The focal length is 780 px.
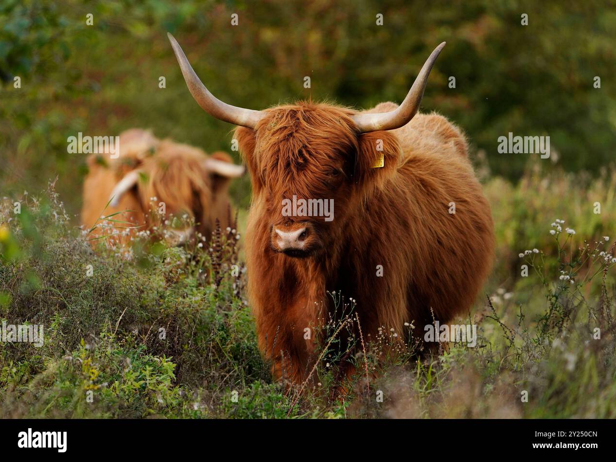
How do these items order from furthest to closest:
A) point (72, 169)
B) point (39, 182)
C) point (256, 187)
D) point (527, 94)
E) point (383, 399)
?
point (527, 94) → point (72, 169) → point (39, 182) → point (256, 187) → point (383, 399)

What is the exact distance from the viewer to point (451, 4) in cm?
1529

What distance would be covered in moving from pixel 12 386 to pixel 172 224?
2.38m

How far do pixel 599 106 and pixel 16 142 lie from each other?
14.7 m

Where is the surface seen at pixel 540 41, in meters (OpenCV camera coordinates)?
(4.70, -3.83, 15.73)

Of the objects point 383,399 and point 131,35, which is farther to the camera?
point 131,35

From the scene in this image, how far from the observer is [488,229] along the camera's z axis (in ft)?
19.3

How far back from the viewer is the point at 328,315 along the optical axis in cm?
446

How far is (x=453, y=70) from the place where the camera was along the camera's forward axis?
644 inches

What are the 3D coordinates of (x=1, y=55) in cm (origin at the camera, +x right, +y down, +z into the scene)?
(-166, -95, 420)

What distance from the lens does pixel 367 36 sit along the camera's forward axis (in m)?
15.1

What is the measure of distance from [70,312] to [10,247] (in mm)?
1990

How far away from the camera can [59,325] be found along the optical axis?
4281 millimetres

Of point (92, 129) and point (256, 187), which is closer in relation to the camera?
point (256, 187)

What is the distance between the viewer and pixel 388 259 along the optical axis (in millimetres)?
4539

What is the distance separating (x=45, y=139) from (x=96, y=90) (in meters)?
0.80

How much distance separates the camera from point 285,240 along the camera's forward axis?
13.3 feet

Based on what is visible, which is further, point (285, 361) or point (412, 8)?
point (412, 8)

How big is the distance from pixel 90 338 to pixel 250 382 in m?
1.06

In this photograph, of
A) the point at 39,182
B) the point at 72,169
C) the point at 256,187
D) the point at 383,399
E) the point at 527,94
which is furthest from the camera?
the point at 527,94

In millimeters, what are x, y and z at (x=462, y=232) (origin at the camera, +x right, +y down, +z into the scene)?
(1082, 12, 5461)

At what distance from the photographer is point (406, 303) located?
15.9ft

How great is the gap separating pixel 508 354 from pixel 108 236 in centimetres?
256
